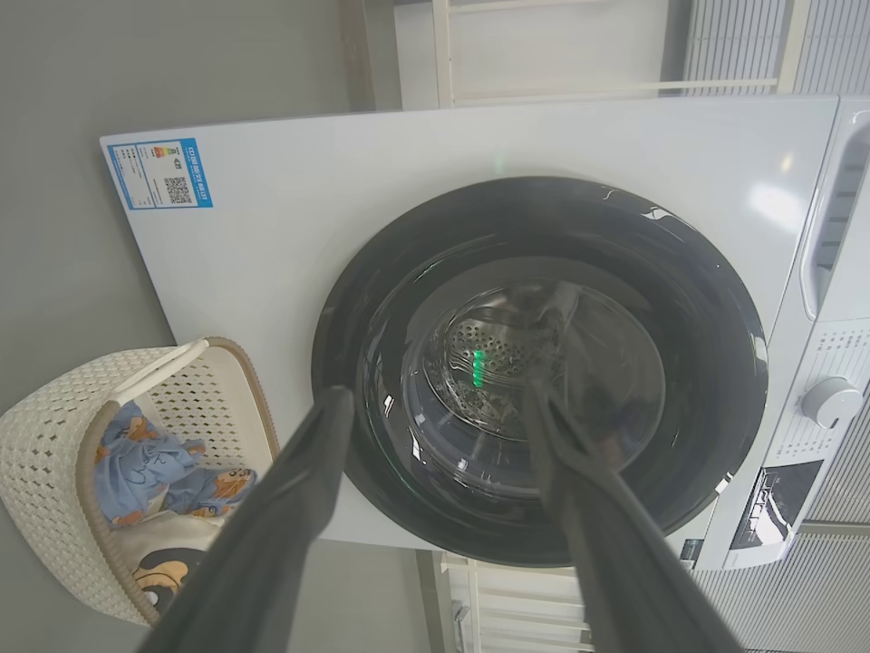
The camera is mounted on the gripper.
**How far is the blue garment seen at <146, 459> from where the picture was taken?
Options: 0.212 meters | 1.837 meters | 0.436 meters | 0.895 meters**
0.436 meters

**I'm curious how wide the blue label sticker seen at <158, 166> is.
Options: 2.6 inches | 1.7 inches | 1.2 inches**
2.6 inches

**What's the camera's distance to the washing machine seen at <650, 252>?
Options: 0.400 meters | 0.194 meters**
0.400 meters

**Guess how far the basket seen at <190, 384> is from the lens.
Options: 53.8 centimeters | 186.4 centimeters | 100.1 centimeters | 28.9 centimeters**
53.8 centimeters

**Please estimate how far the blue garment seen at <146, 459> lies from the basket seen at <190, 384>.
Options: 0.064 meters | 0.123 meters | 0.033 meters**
0.123 meters

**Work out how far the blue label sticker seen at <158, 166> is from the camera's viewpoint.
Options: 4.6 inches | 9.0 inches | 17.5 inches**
17.5 inches

